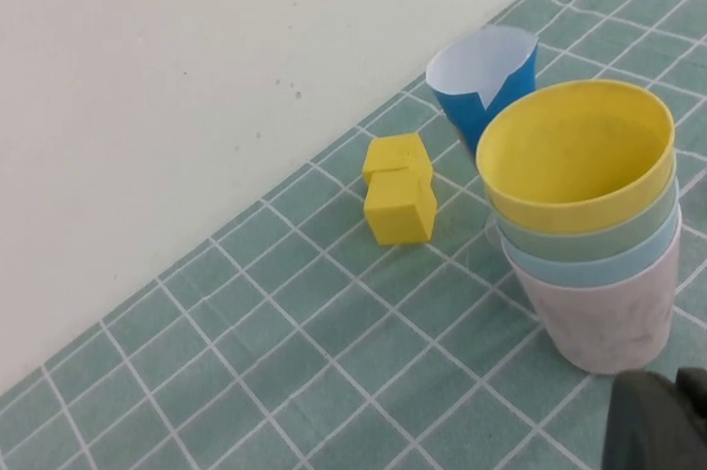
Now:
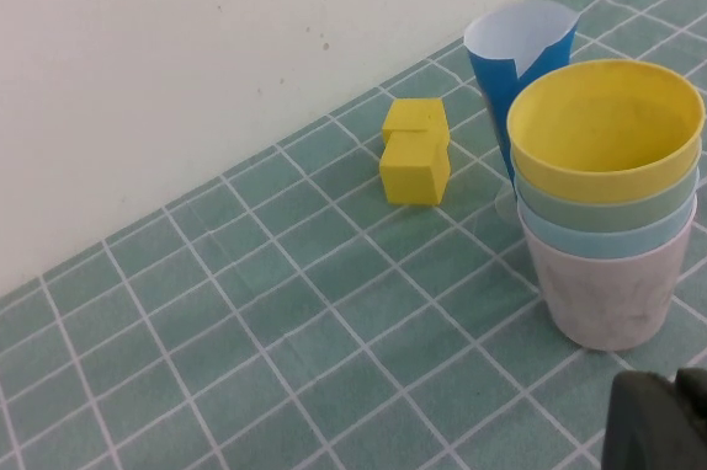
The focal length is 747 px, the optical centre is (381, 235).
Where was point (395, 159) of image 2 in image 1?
[379, 201]
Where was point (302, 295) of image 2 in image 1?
[303, 353]
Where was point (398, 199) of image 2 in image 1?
[388, 241]
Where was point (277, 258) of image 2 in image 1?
[274, 317]
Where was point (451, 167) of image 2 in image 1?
[437, 201]
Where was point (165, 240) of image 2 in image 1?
[162, 312]
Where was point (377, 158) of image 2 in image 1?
[362, 200]
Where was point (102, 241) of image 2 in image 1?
[100, 321]
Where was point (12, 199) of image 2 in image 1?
[4, 294]
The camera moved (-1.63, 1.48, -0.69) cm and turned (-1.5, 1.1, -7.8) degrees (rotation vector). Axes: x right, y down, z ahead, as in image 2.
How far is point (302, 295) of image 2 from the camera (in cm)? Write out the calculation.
Match in image 1: (303, 353)
Lens distortion: small
Corrected for the turn = (303, 353) rotated by (1.5, -1.1, 7.8) degrees = (275, 321)
Shift in x = 275 - 302 = -27 px
Pixels from centre = 275 - 381 = -106 px
Depth = (focal length * move right - pixels from centre * move ahead) / shift = (747 * (-1.63) - (-106) * (-0.69)) / (-27) = (-1217.61 - 73.14) / (-27) = -1290.75 / (-27) = 47.8 cm
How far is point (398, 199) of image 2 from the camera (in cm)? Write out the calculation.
Match in image 1: (388, 241)
Lens distortion: small
Corrected for the turn = (388, 241) rotated by (1.5, -1.1, 7.8) degrees = (374, 221)
Shift in x = 374 - 398 = -24 px
Pixels from centre = 374 - 381 = -7 px
Depth = (focal length * move right - pixels from centre * move ahead) / shift = (747 * (-1.63) - (-7) * (-0.69)) / (-24) = (-1217.61 - 4.83) / (-24) = -1222.44 / (-24) = 50.9 cm
